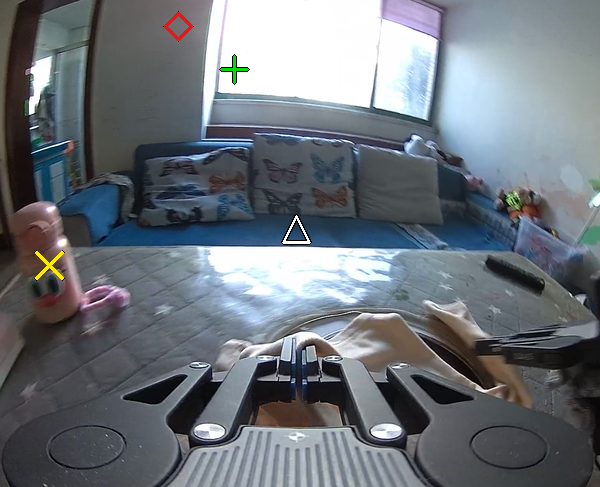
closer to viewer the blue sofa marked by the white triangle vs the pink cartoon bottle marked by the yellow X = The pink cartoon bottle.
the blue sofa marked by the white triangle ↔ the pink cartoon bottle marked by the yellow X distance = 1.31 m.
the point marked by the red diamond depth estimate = 1.41 m.
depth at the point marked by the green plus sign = 2.25 m.
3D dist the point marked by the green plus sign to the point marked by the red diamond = 0.87 m.
